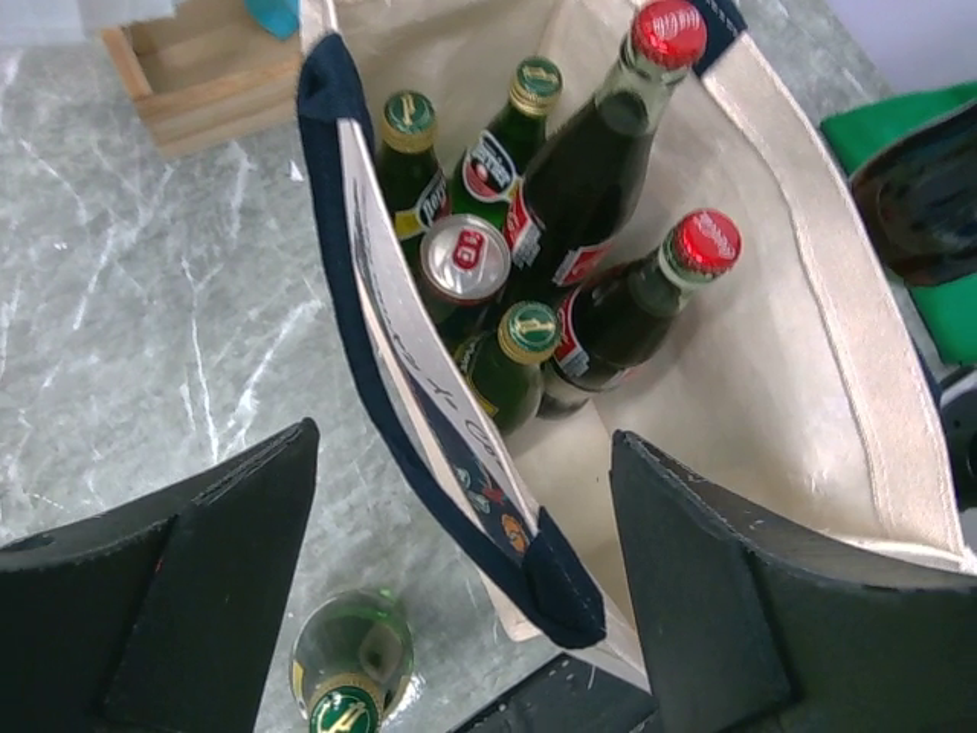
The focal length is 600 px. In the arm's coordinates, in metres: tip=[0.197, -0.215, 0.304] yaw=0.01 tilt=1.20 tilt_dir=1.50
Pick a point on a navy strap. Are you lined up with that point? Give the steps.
Navy strap: pixel (551, 587)
Going straight down, the gripper lands at: (394, 519)
Gap right in the image: about 0.037 m
Gap up in the image: about -0.036 m
Image right, in the arm's axes = (cos(yaw), sin(yaw)) = (cos(0.01), sin(0.01)) = (1.000, 0.010)
Image up, in the arm's axes = (-sin(yaw), cos(yaw)) = (-0.010, 1.000)
Move = gap right * image right + gap up * image up = 0.037 * (1.000, 0.010) + (-0.036) * (-0.010, 1.000) = (0.037, -0.036) m
New position = tip + move = (0.197, -0.215) + (0.037, -0.036) = (0.234, -0.251) m
Length of the move = sqrt(0.037^2 + (-0.036)^2) = 0.052 m
Lined up (within 0.02 m)? 0.052 >= 0.02, so no
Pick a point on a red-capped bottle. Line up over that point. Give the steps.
Red-capped bottle: pixel (582, 187)
Going straight down, the gripper lands at: (394, 519)
Gap right in the image: about 0.066 m
Gap up in the image: about 0.139 m
Image right, in the arm's axes = (cos(yaw), sin(yaw)) = (cos(0.01), sin(0.01)) = (1.000, 0.010)
Image up, in the arm's axes = (-sin(yaw), cos(yaw)) = (-0.010, 1.000)
Move = gap right * image right + gap up * image up = 0.066 * (1.000, 0.010) + 0.139 * (-0.010, 1.000) = (0.065, 0.140) m
New position = tip + move = (0.197, -0.215) + (0.065, 0.140) = (0.262, -0.075) m
Length of the move = sqrt(0.065^2 + 0.140^2) = 0.154 m
Lined up before the move (within 0.02 m)? 0.154 >= 0.02, so no
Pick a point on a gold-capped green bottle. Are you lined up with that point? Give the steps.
Gold-capped green bottle: pixel (408, 168)
Going straight down, the gripper lands at: (394, 519)
Gap right in the image: about -0.012 m (measured parallel to the ground, though from here the point appears right of the landing spot)
Gap up in the image: about 0.175 m
Image right, in the arm's axes = (cos(yaw), sin(yaw)) = (cos(0.01), sin(0.01)) = (1.000, 0.010)
Image up, in the arm's axes = (-sin(yaw), cos(yaw)) = (-0.010, 1.000)
Move = gap right * image right + gap up * image up = -0.012 * (1.000, 0.010) + 0.175 * (-0.010, 1.000) = (-0.014, 0.175) m
New position = tip + move = (0.197, -0.215) + (-0.014, 0.175) = (0.183, -0.040) m
Length of the move = sqrt((-0.014)^2 + 0.175^2) = 0.176 m
Lined up (within 0.02 m)? 0.176 >= 0.02, so no
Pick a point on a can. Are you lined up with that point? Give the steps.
Can: pixel (466, 263)
Going straight down, the gripper lands at: (394, 519)
Gap right in the image: about 0.024 m
Gap up in the image: about 0.132 m
Image right, in the arm's axes = (cos(yaw), sin(yaw)) = (cos(0.01), sin(0.01)) = (1.000, 0.010)
Image up, in the arm's axes = (-sin(yaw), cos(yaw)) = (-0.010, 1.000)
Move = gap right * image right + gap up * image up = 0.024 * (1.000, 0.010) + 0.132 * (-0.010, 1.000) = (0.023, 0.132) m
New position = tip + move = (0.197, -0.215) + (0.023, 0.132) = (0.220, -0.083) m
Length of the move = sqrt(0.023^2 + 0.132^2) = 0.134 m
Lined up (within 0.02 m)? 0.134 >= 0.02, so no
